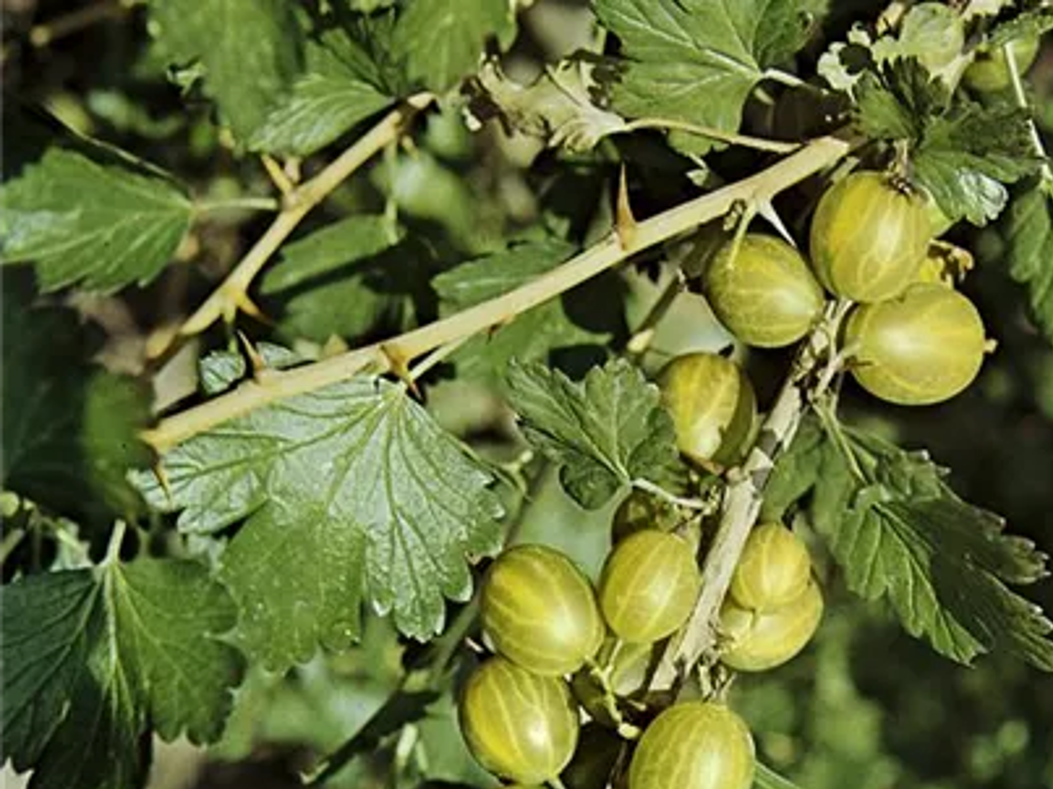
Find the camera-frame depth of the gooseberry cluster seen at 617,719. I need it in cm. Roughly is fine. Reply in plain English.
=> Roughly 38 centimeters from the viewpoint.
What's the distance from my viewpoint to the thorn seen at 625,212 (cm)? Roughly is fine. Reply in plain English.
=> 38 centimeters or so.
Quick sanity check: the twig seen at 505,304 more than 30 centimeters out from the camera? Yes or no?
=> Yes.
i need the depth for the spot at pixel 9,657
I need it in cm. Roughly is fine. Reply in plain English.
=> It's roughly 42 centimeters from the lens.
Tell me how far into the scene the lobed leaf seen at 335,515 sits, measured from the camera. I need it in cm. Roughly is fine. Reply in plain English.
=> Approximately 41 centimeters.
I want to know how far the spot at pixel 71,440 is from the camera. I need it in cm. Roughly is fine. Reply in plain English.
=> It's about 39 centimeters away.
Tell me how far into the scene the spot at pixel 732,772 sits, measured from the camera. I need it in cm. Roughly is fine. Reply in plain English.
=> Depth: 37 centimeters.
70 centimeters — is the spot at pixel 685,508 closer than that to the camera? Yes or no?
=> Yes.
